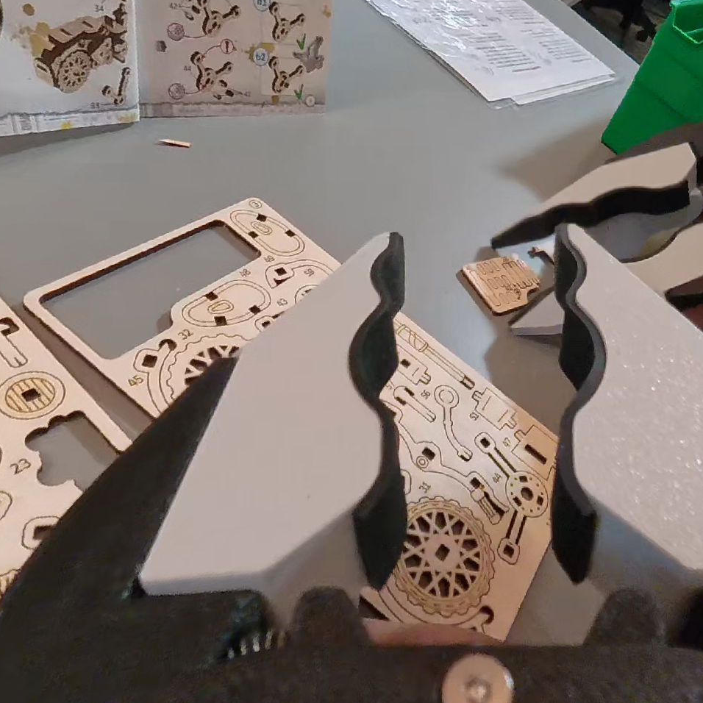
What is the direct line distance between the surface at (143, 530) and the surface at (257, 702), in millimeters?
28mm

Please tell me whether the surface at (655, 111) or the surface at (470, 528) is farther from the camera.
the surface at (655, 111)

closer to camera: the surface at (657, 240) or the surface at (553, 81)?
the surface at (657, 240)

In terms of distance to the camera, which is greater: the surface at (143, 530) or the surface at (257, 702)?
the surface at (143, 530)

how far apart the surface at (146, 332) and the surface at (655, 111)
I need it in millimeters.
345mm

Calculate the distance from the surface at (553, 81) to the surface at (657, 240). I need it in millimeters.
189mm

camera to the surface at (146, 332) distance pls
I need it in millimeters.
200mm

